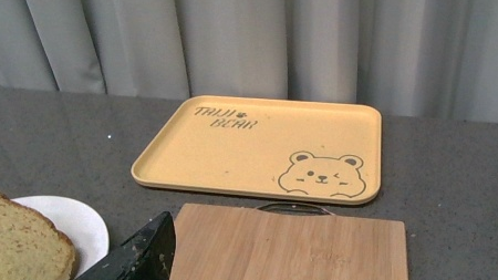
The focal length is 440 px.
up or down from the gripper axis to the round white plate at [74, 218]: Down.
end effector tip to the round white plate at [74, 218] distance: 17.0 in.
